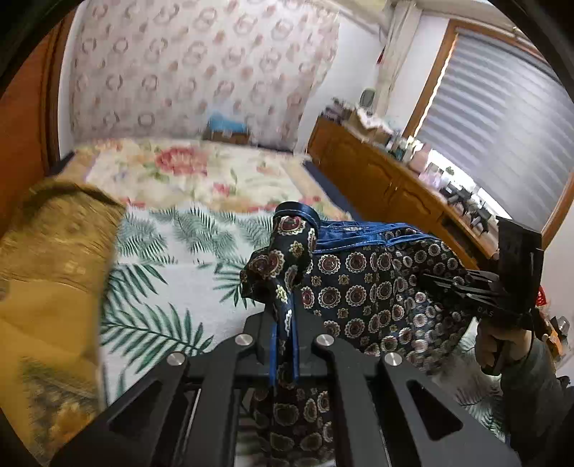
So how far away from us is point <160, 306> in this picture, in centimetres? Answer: 16.5
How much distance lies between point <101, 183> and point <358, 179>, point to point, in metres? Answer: 1.597
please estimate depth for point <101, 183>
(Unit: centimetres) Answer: 58.6
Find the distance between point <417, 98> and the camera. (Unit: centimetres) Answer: 134.1
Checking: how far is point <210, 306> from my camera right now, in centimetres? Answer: 18.3
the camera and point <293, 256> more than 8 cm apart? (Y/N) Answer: Y
